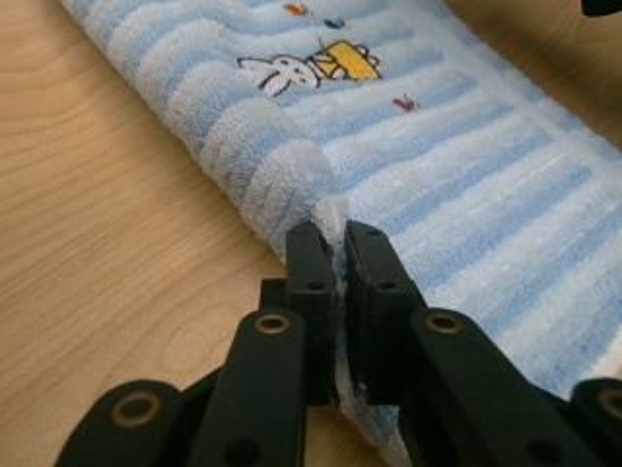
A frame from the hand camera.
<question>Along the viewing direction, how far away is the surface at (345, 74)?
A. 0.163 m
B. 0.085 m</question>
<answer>A.</answer>
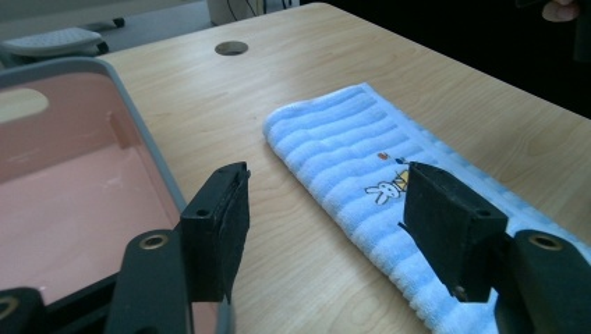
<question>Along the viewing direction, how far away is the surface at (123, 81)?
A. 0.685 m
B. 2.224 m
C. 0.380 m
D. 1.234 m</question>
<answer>C.</answer>
